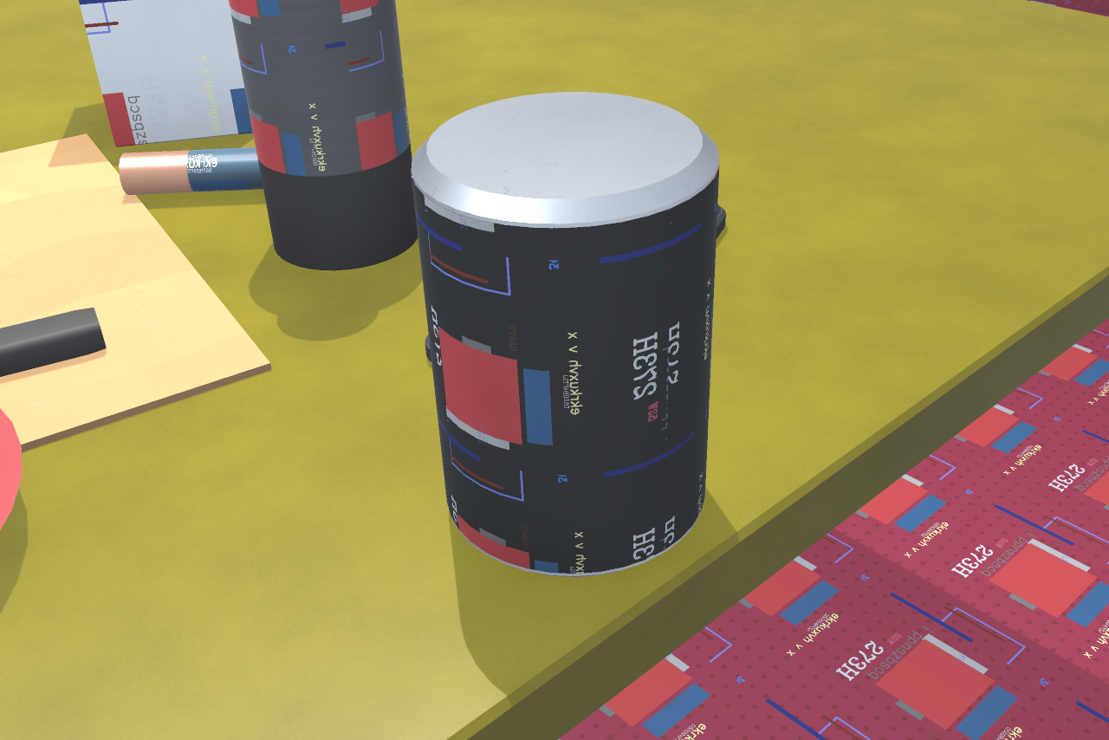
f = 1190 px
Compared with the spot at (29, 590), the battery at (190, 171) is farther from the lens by 19.6cm.
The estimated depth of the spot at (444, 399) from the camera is 30.4cm.
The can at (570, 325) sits 27.0cm from the camera.
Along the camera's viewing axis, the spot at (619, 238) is 26.0cm out.
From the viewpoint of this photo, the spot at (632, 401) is 28.5cm away.
